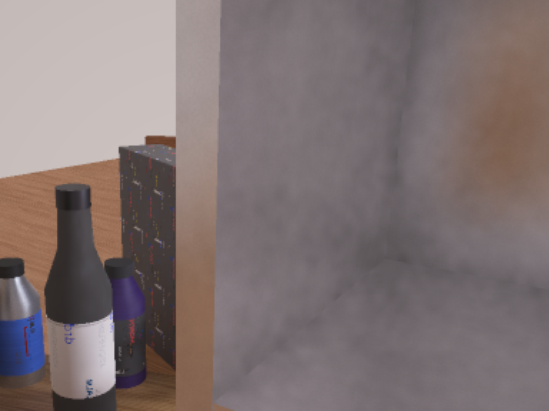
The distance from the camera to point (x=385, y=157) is 38 cm.
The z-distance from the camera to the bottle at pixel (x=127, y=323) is 62 cm.
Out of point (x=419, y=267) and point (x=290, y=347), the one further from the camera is point (x=419, y=267).
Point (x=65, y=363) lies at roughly 53 cm from the camera.
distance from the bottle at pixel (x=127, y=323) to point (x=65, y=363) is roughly 10 cm
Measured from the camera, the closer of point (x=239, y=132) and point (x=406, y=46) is point (x=239, y=132).
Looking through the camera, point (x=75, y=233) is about 52 cm away.
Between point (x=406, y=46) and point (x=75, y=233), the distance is 31 cm.
